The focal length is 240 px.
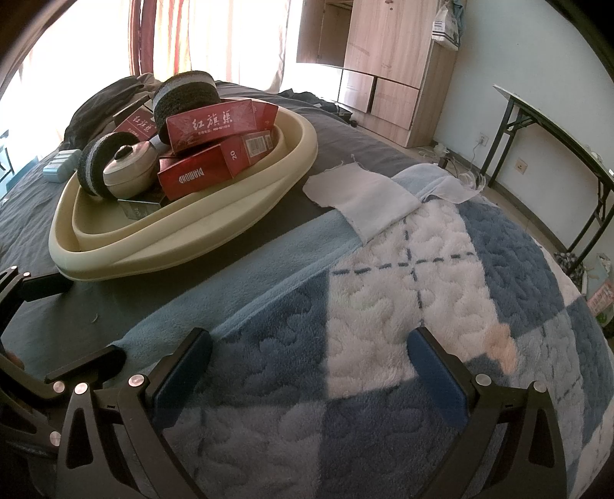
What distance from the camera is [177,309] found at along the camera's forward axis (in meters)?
0.117

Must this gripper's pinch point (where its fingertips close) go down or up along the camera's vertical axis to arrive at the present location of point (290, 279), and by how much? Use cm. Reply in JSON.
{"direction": "up", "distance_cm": 2.7}

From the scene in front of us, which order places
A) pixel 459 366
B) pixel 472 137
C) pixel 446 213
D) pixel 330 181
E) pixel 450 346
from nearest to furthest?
pixel 459 366 < pixel 450 346 < pixel 446 213 < pixel 330 181 < pixel 472 137

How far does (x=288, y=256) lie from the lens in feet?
0.447

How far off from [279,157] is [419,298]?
0.127 meters

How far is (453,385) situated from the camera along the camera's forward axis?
0.207 feet

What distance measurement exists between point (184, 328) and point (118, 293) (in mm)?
67

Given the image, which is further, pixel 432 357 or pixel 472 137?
pixel 472 137

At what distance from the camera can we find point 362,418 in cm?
8.2

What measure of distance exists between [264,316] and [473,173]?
184.5 cm

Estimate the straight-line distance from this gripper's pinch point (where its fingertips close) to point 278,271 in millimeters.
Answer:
36

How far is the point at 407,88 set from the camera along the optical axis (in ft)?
3.755

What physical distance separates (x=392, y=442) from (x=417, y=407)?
20mm

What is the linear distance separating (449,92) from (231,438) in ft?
6.772

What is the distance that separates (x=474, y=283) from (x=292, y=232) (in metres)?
0.119

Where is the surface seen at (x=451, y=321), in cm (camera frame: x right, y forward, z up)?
(7.4, 10.6, -3.1)

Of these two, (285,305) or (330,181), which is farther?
(330,181)

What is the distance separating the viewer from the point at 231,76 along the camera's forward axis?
138.4 cm

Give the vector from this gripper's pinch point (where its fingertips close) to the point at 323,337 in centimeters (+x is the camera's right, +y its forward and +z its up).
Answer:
(0.5, -2.3, 0.1)

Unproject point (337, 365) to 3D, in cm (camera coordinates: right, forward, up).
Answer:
(1.2, 9.8, -4.6)

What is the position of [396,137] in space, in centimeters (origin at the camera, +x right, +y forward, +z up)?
(61.1, 143.5, 87.2)

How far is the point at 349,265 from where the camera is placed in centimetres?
13.2

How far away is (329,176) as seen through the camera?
7.67 inches

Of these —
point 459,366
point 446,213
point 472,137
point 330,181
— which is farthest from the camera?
point 472,137

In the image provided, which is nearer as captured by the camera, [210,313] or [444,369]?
[444,369]

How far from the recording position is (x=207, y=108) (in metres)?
0.114

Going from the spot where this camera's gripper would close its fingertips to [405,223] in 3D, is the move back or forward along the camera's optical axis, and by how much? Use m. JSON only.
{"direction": "forward", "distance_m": 0.024}
